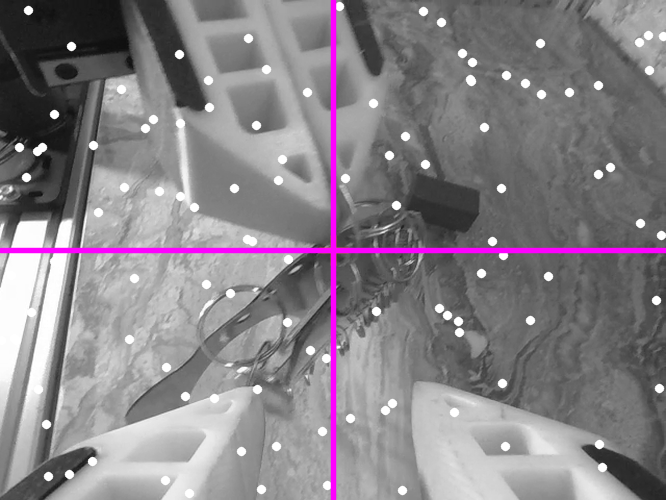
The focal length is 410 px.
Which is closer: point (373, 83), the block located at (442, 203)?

Point (373, 83)

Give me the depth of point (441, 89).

About 0.495 metres

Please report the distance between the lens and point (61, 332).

About 0.276 metres

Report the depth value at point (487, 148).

About 0.446 metres

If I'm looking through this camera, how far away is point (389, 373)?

About 0.292 metres

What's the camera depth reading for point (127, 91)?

About 0.414 metres

